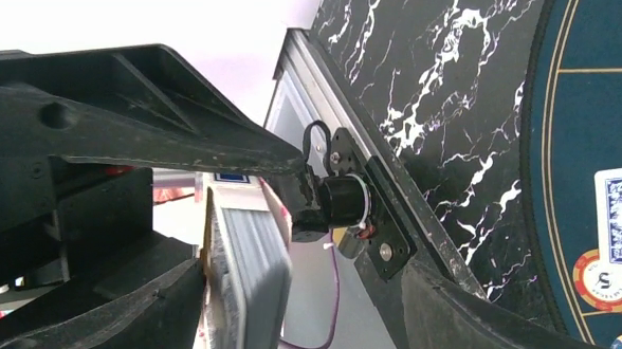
The gap from the gripper tips to the card near (x=618, y=185) is around 8.8 inches.
